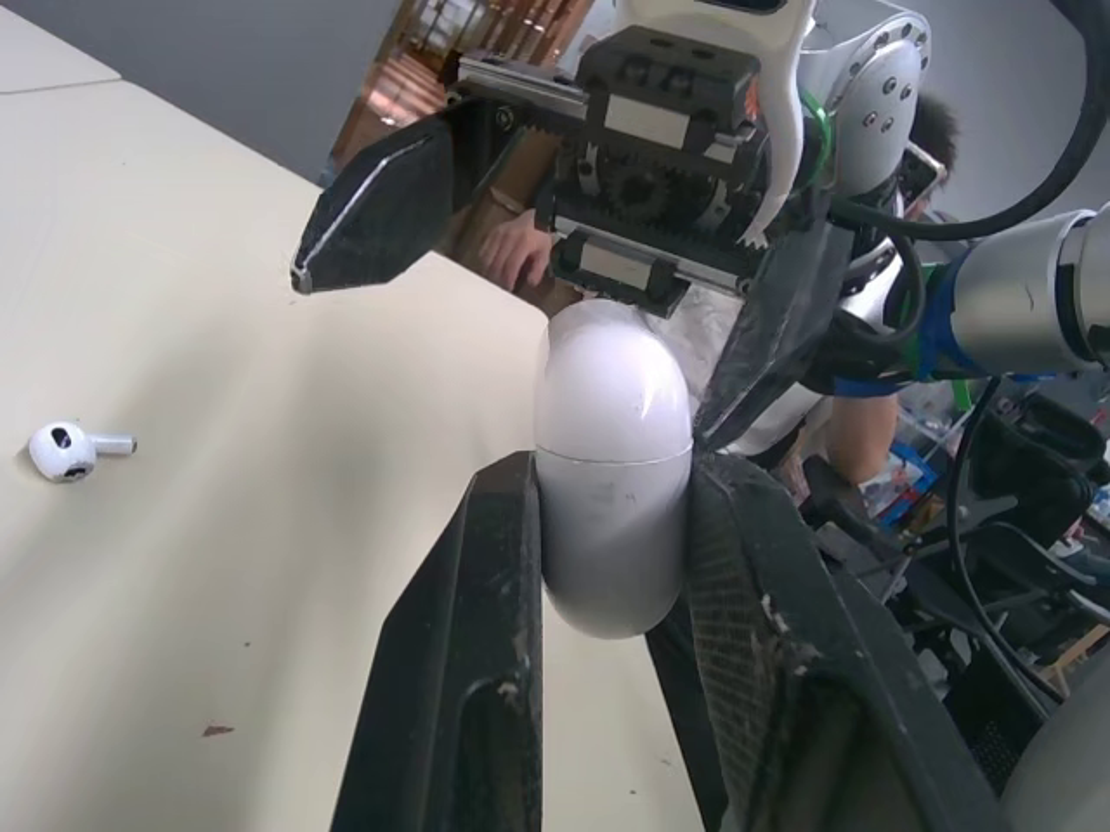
Q: Measure the white case at (607, 468) for me, longest side.
A: About 1.8 inches, I think.
Q: What's the depth of the earbud at (65, 451) in this frame?
A: 8.2 inches from the camera.
Q: Estimate the white case at (607, 468)'s real width, not how big it looks in the image.
A: Probably around 0.8 inches.
